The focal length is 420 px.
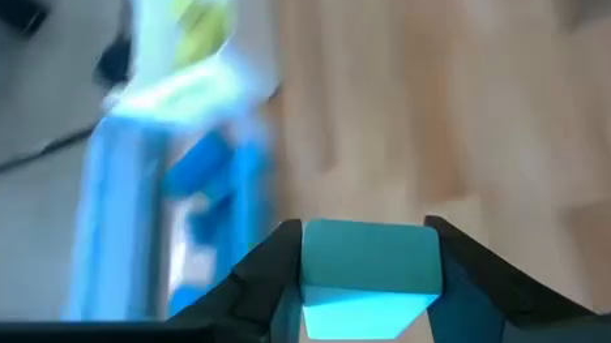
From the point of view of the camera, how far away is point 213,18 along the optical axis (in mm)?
385

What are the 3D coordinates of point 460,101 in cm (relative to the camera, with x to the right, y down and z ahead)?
(10.5, -4.8, 28.2)

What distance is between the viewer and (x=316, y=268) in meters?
0.085

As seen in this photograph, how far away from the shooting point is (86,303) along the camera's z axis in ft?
1.025

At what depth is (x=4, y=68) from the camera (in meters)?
2.788

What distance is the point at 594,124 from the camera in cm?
23.6

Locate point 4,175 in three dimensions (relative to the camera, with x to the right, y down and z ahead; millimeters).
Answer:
(-1637, 21, 2360)

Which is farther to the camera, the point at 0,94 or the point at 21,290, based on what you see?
the point at 0,94

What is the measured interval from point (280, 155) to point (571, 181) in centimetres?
21.2

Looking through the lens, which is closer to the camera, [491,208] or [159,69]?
[491,208]

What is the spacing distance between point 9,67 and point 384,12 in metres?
3.142

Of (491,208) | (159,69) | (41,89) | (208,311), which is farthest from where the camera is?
(41,89)

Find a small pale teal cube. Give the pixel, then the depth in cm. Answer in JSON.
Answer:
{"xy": [370, 271], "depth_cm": 8.5}

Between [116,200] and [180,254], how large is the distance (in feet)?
0.231

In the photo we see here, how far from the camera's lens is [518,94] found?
0.867ft

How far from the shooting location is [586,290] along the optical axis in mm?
215

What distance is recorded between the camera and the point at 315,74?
364mm

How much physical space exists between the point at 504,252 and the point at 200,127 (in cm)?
28.2
